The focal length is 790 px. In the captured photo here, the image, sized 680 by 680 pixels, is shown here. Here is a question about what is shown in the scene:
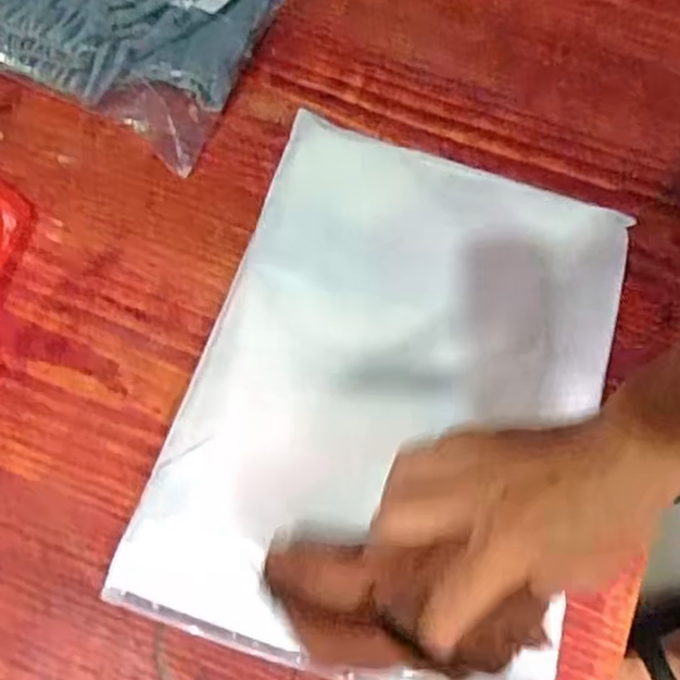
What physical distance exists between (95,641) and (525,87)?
449 mm

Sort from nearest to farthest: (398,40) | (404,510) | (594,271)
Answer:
1. (404,510)
2. (594,271)
3. (398,40)

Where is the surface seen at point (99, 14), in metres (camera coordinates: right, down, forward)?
(-0.154, -0.208, 0.485)

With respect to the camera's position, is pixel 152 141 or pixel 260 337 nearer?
pixel 260 337

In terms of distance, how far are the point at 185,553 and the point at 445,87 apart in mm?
355

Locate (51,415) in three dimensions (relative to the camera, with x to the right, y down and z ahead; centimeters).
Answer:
(-16.5, 4.3, 44.9)

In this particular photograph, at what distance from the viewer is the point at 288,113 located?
1.730 ft

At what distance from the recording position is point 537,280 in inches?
19.02

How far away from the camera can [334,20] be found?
554mm

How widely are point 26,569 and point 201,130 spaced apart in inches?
11.21

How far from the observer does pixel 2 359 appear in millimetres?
458

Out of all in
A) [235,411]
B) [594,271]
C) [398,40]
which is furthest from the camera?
[398,40]

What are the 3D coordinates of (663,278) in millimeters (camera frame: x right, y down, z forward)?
(208, -40, 515)

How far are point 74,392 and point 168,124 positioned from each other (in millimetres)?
184

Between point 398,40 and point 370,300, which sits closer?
point 370,300

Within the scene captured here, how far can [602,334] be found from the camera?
0.472 metres

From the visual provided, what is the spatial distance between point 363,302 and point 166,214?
0.140 m

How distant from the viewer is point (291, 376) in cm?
45.0

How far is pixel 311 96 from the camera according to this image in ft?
1.762

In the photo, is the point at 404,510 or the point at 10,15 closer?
the point at 404,510

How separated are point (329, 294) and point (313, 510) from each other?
12.2 centimetres

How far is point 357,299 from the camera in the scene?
46.8cm

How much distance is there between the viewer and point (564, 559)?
0.340m
